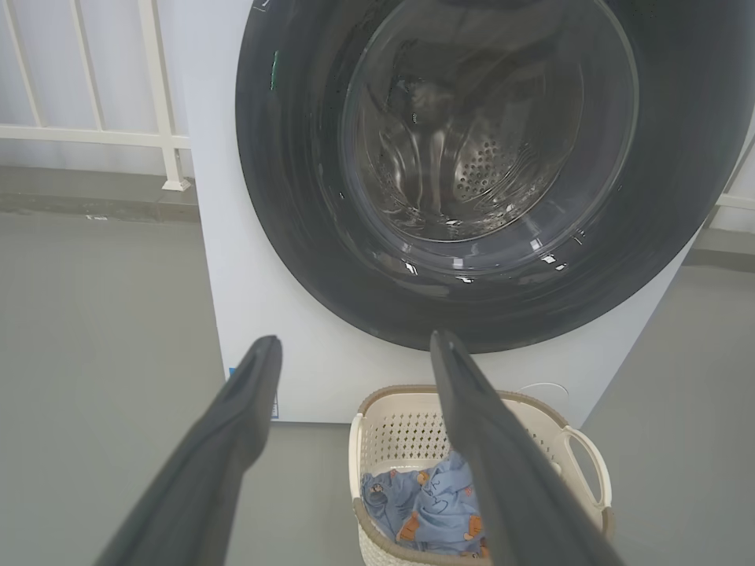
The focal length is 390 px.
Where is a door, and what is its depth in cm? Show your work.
Position in the image: (289, 196)
Endpoints: (244, 176), (729, 176)
Apparent size = 729 - 244 = 485 px
True size ≈ 48.6 cm
Depth = focal length * true size / apparent size = 390 * 48.6 / 485 = 39.1 cm
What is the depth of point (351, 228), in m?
0.434
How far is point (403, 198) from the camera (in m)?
0.467
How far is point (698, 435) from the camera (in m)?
0.722
